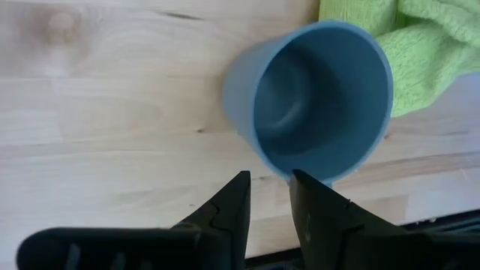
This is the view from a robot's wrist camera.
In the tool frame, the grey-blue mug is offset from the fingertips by 44 mm to the right, 29 mm up and 105 mm forward.
